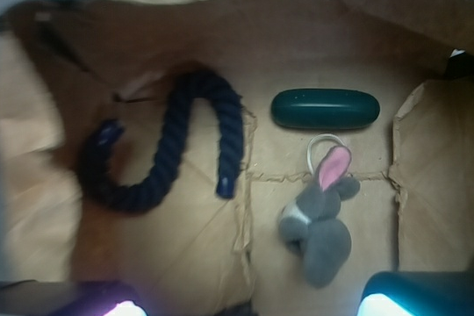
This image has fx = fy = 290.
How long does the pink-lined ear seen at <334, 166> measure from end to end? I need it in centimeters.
About 2.6 cm, I think.

